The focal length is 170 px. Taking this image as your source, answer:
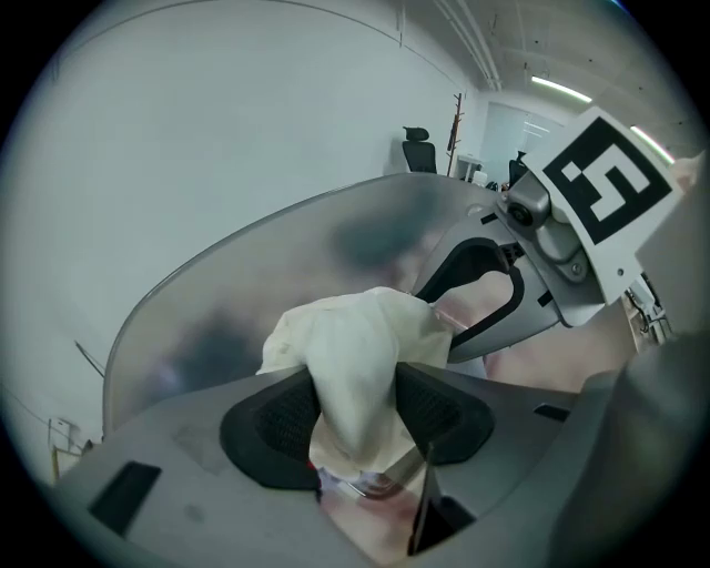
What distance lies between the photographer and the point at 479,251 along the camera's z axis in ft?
0.426

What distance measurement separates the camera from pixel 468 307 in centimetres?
30.0

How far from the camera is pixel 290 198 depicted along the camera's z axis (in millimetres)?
1116

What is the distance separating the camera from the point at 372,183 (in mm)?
154

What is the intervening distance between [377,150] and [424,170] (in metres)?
0.537

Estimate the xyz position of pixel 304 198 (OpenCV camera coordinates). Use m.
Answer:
(-0.422, -0.668, 1.198)

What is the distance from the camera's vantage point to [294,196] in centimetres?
113.6

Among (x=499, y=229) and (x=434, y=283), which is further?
(x=434, y=283)

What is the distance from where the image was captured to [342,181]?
1364 millimetres

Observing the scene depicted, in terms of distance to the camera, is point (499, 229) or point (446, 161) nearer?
point (499, 229)

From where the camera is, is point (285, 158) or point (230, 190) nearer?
point (230, 190)

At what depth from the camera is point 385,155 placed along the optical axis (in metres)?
1.535

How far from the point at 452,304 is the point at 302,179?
4.222 ft

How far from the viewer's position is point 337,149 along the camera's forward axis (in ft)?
3.760

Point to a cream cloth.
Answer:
(356, 356)

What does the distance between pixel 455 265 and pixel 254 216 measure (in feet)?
4.119

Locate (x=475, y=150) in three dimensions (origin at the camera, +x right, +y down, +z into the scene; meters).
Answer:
(3.057, -3.478, 3.148)

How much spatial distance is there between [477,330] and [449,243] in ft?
0.266
